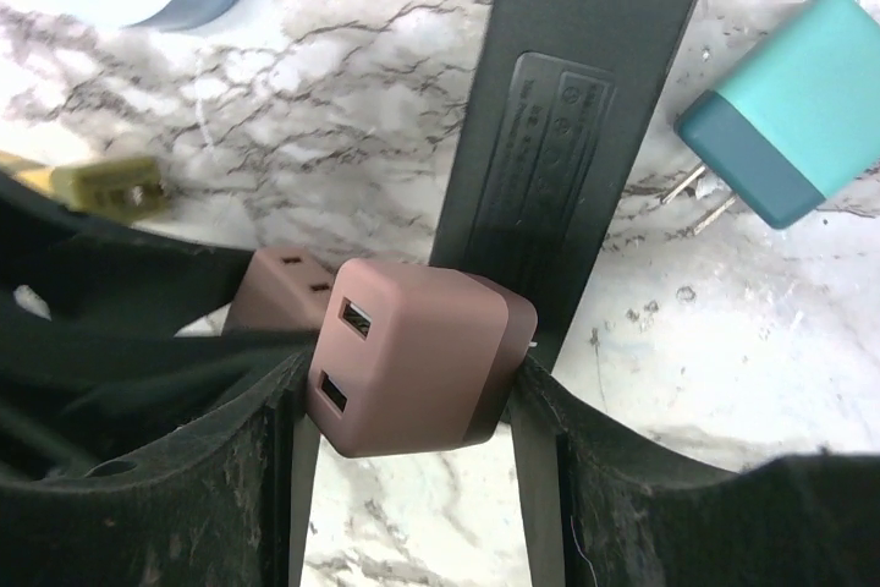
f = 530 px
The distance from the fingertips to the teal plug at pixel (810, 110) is 12.0 cm.
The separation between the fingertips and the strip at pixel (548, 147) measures 7.0 cm.
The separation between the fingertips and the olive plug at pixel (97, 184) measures 15.6 cm.
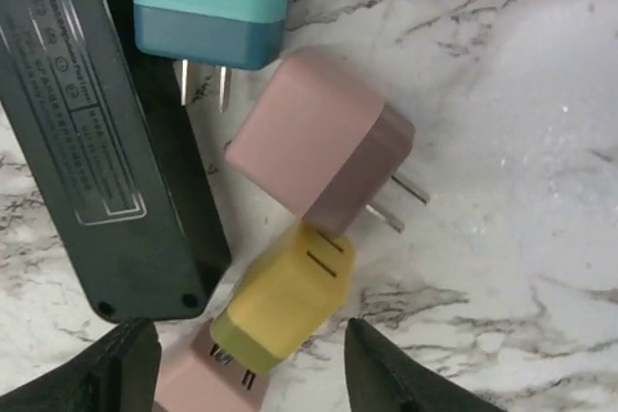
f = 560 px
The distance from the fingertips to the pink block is 8.7 cm.
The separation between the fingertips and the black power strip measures 8.1 cm.
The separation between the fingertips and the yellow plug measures 3.1 cm.
